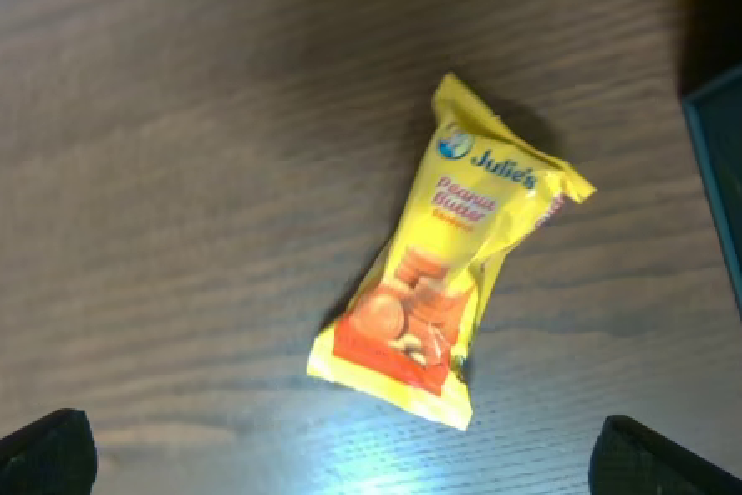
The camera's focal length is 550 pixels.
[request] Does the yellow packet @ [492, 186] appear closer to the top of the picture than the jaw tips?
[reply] yes
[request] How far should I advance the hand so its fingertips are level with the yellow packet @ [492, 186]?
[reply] 10.6 cm
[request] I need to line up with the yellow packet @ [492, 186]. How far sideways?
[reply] 5.3 cm right
